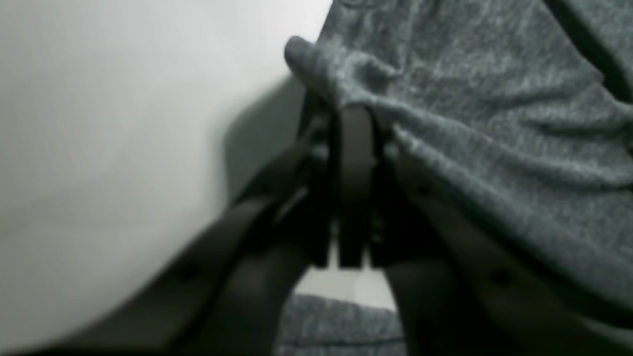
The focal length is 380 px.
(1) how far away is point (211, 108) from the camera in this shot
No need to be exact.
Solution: 17 centimeters
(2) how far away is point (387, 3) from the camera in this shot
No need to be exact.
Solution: 17 centimeters
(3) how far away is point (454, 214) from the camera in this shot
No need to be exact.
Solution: 8 centimeters
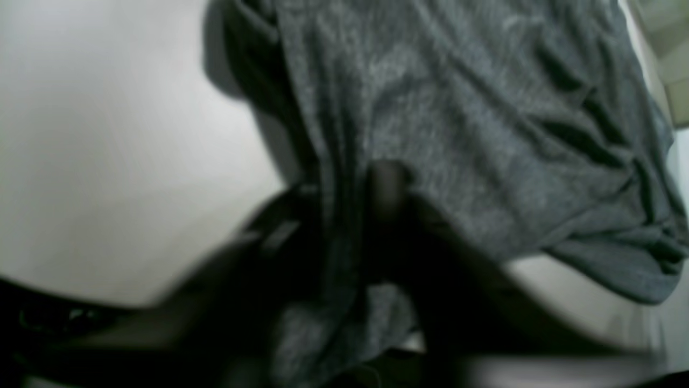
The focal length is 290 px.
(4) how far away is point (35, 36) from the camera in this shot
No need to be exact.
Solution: 8 centimeters
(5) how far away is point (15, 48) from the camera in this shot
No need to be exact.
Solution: 8 centimeters
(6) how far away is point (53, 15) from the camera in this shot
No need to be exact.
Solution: 9 centimeters
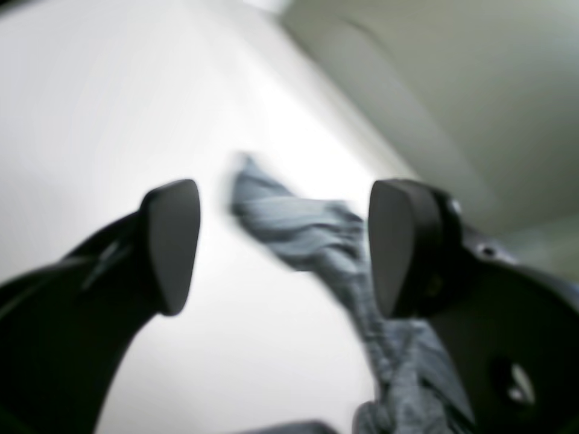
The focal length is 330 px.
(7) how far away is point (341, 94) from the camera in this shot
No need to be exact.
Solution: 63 centimeters
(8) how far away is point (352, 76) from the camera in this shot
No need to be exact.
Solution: 61 centimeters
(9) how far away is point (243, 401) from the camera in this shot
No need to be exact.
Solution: 28 centimeters
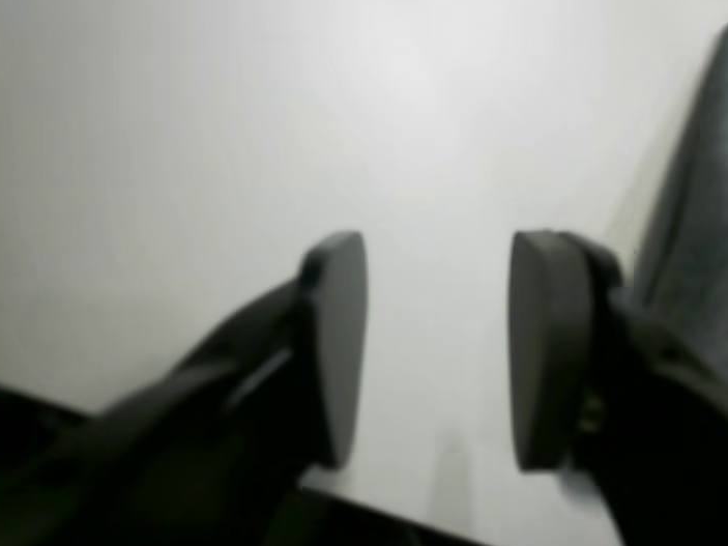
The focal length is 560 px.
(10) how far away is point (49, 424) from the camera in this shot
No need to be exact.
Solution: 16 centimeters
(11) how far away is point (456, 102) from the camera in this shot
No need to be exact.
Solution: 18 centimeters
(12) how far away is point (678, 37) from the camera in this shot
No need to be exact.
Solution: 20 centimeters
